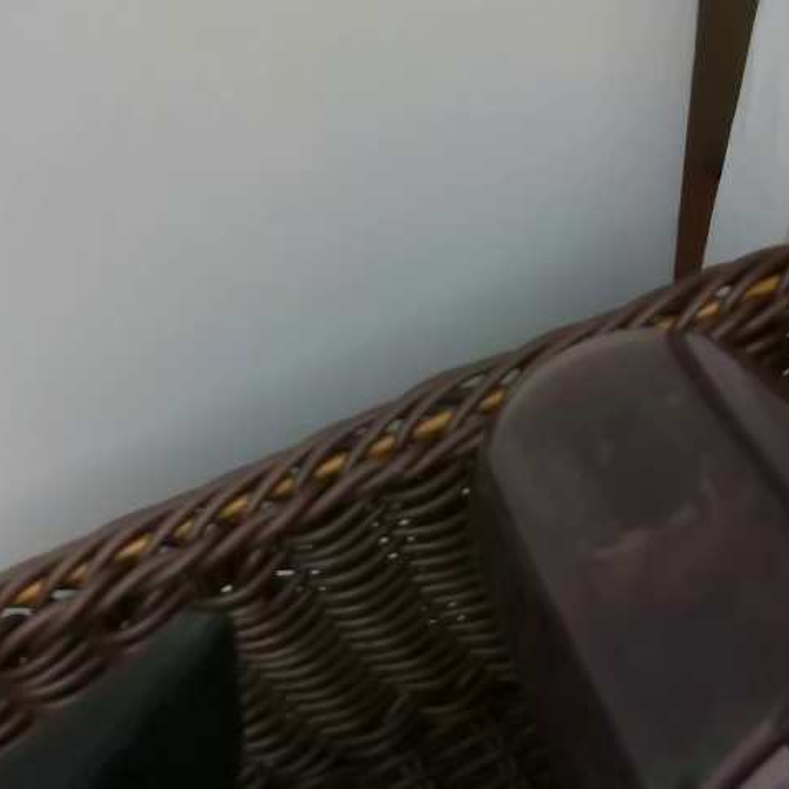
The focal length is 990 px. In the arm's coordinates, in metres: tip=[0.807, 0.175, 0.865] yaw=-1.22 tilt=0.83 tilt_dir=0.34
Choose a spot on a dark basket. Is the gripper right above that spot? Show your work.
Dark basket: pixel (331, 546)
Going straight down, the gripper lands at: (503, 746)
Offset right in the image ≈ -0.033 m
Offset up in the image ≈ 0.029 m
Image right, in the arm's axes = (cos(yaw), sin(yaw)) = (cos(-1.22), sin(-1.22)) = (0.344, -0.939)
Image up, in the arm's axes = (-sin(yaw), cos(yaw)) = (0.939, 0.344)
Move = offset right × image right + offset up × image up = -0.033 × (0.344, -0.939) + 0.029 × (0.939, 0.344) = (0.016, 0.041) m
Target = tip + move = (0.807, 0.175) + (0.016, 0.041) = (0.823, 0.216) m
Distance to move = √(0.016² + 0.041²) = 0.044 m
Lined up (within 0.02 m)? 0.044 ≥ 0.02, so no
